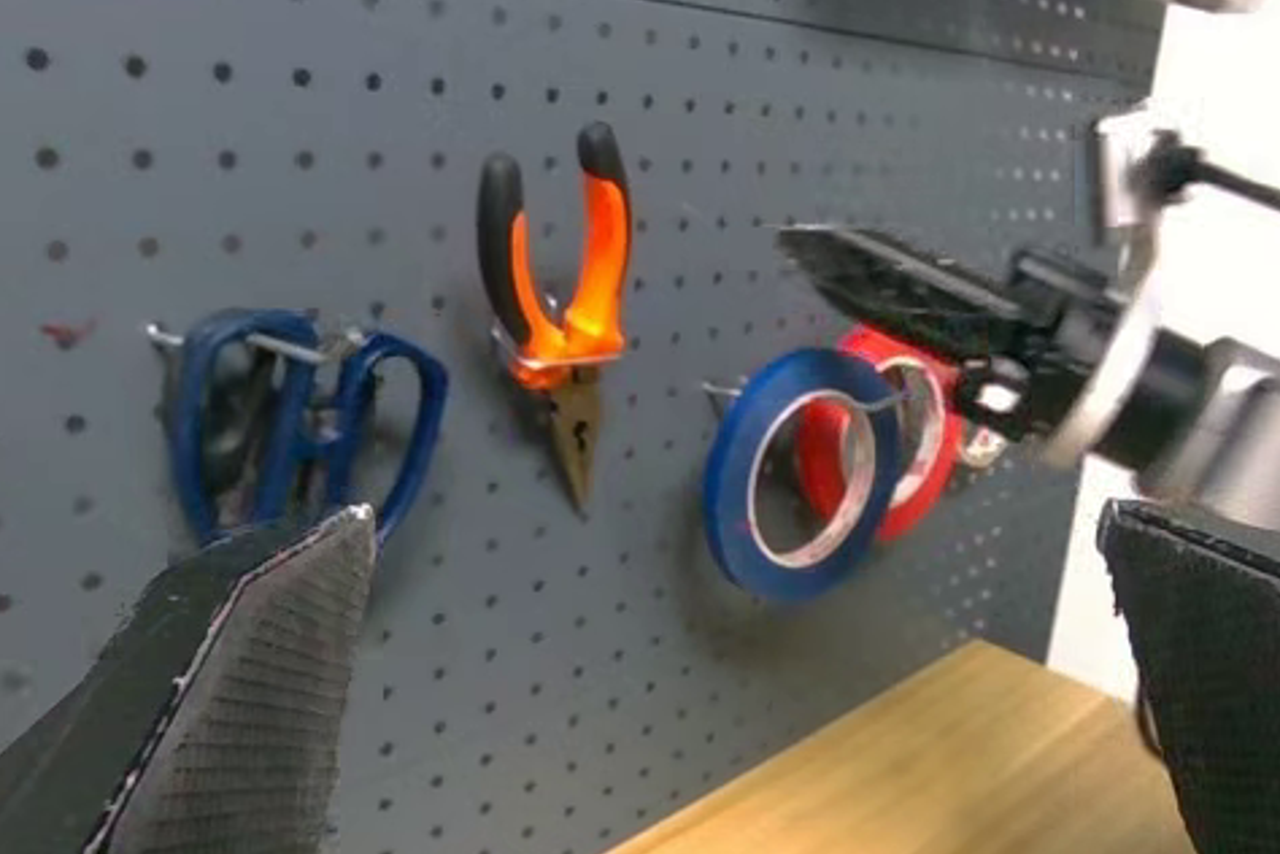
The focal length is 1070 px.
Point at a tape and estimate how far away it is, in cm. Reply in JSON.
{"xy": [808, 377], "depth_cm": 44.3}
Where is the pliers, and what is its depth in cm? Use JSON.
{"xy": [549, 355], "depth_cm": 36.0}
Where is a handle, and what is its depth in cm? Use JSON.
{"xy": [357, 382], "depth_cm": 32.7}
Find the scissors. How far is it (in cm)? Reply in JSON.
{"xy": [249, 417], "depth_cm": 31.5}
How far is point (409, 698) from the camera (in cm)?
42.9
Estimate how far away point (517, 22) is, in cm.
37.5
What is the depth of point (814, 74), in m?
0.489
